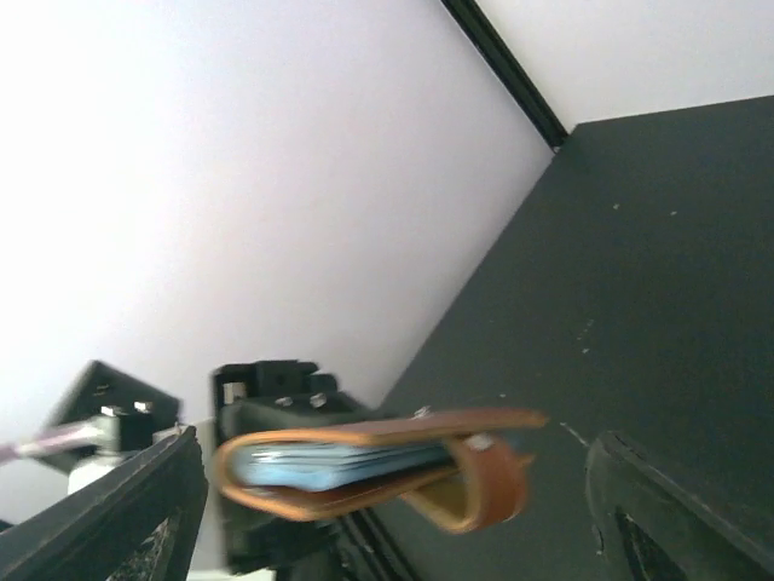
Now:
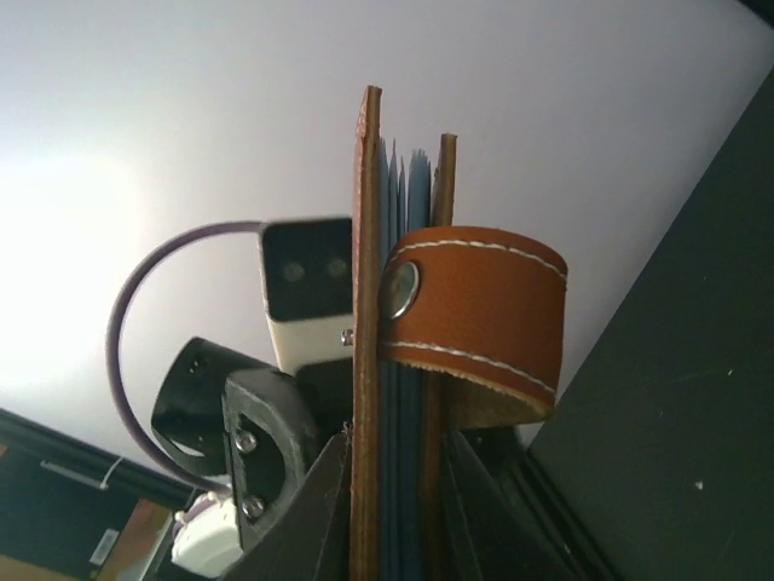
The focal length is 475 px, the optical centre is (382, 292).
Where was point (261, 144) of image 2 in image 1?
[105, 136]
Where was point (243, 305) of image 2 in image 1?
[56, 304]
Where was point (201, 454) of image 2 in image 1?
moved
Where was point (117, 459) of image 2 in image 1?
out of view
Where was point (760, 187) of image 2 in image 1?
[530, 256]
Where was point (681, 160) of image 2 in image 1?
[480, 226]
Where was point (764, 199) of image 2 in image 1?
[533, 266]
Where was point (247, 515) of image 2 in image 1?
moved
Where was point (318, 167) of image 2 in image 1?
[166, 173]
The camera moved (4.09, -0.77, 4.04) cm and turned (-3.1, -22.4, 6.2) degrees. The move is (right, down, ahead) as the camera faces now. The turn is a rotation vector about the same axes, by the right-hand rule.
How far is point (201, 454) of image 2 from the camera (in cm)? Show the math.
Same point in image 1: it moved, so can't triangulate
Estimated depth ≈ 26.0 cm
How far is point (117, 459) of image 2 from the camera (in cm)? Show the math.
Same point in image 1: out of view, so can't triangulate
Estimated depth ≈ 69.8 cm
